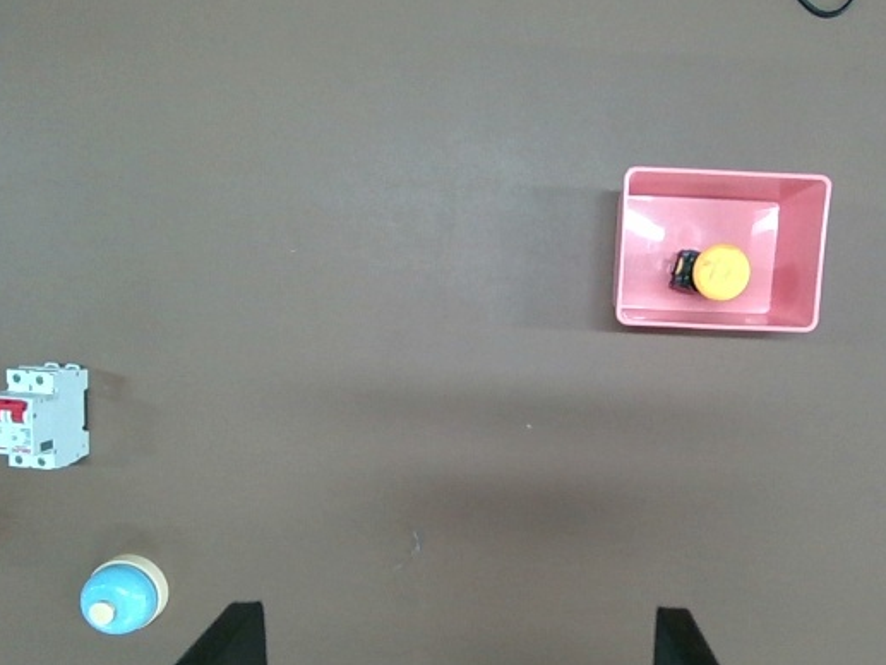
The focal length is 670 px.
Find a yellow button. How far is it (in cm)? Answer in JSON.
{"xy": [720, 269], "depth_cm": 44.9}
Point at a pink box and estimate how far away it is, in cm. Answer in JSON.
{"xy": [766, 213], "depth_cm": 52.6}
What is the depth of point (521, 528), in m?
0.565
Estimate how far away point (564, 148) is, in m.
0.520
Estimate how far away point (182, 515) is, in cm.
56.3
